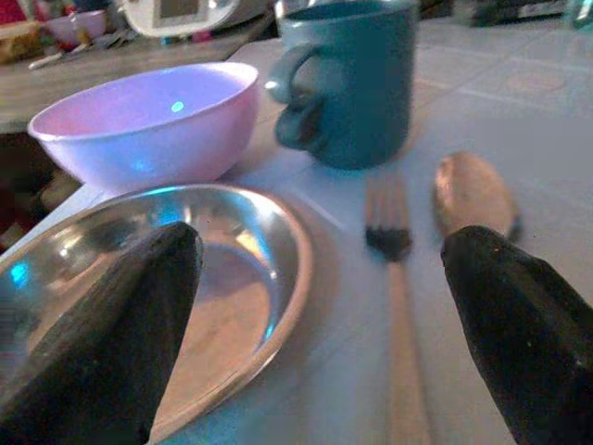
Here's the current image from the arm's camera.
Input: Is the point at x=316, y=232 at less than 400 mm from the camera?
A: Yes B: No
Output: A
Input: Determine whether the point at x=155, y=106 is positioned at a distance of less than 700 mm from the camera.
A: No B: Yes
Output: B
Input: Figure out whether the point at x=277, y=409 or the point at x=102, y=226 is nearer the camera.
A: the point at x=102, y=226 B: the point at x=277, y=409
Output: B
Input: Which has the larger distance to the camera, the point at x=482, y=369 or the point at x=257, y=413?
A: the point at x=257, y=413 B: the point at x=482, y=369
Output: A
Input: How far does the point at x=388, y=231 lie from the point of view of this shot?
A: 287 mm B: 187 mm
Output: B
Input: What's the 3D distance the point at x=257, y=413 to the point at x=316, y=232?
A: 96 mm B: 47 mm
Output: A
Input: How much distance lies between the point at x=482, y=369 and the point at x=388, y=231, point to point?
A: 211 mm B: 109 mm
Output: B
